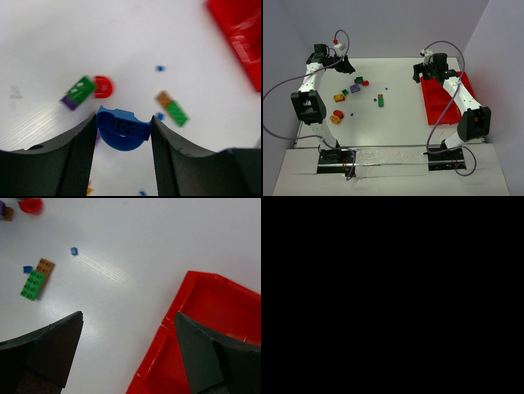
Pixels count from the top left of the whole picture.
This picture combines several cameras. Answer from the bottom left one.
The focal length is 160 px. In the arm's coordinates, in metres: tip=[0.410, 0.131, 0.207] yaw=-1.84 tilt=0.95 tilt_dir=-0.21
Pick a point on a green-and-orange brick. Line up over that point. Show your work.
Green-and-orange brick: at (34, 280)
Going straight down, the gripper lands at: (140, 310)
Offset right in the image ≈ -0.234 m
Offset up in the image ≈ 0.067 m
Image right, in the arm's axes = (cos(yaw), sin(yaw)) = (cos(-1.84), sin(-1.84)) = (-0.266, -0.964)
Image up, in the arm's axes = (-sin(yaw), cos(yaw)) = (0.964, -0.266)
Move = offset right × image right + offset up × image up = -0.234 × (-0.266, -0.964) + 0.067 × (0.964, -0.266) = (0.127, 0.208) m
Target = tip + move = (0.410, 0.131) + (0.127, 0.208) = (0.537, 0.339) m
Distance to move = √(0.127² + 0.208²) = 0.244 m
Lined up to begin with (within 0.02 m)? 0.244 ≥ 0.02, so no
